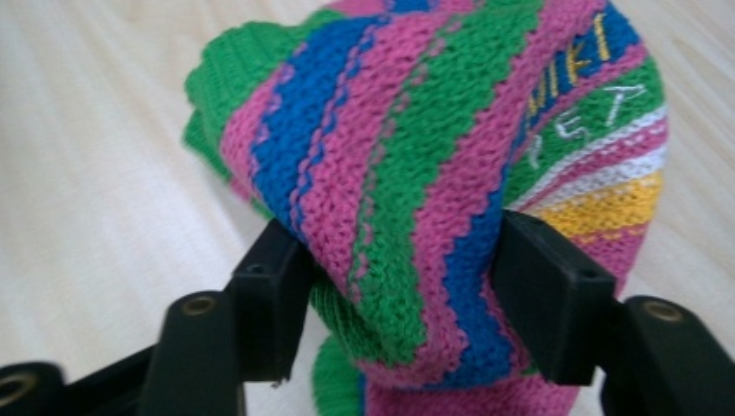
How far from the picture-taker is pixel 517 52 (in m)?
0.08

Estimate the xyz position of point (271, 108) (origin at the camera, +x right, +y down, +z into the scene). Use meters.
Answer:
(-0.021, -0.022, 0.082)

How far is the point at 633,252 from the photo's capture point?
0.329ft

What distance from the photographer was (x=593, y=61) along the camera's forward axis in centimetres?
8.8

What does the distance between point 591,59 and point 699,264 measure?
0.10 m

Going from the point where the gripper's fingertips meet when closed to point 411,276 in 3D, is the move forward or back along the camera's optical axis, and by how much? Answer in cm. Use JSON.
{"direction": "back", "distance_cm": 3.2}

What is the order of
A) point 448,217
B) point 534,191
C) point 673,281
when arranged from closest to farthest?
point 448,217, point 534,191, point 673,281

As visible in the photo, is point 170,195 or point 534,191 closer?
point 534,191

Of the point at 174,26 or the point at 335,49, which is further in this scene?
the point at 174,26

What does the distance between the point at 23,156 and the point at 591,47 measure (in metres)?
0.22

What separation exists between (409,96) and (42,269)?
0.553ft

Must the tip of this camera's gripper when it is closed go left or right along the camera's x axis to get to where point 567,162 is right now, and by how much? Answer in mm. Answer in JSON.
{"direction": "right", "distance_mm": 43}

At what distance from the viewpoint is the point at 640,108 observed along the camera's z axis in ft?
0.29

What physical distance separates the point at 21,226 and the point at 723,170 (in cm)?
28.5

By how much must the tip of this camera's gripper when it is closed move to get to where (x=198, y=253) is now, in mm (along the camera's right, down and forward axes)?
(-76, 12, 39)

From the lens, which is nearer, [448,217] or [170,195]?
[448,217]

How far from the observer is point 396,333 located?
8.0 cm

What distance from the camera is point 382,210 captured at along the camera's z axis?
0.08m

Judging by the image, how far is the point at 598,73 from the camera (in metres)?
0.09

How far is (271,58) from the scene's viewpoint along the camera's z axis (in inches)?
3.50

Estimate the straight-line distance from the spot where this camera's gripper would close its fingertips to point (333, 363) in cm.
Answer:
4.7

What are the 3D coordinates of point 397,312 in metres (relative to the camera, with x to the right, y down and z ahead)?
(0.007, 0.022, 0.080)

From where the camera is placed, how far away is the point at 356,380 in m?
0.11

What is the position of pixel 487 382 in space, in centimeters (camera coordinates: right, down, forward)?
(2.8, 4.1, 8.7)

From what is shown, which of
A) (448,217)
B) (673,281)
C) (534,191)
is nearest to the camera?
(448,217)

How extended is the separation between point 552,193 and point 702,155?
0.314 feet
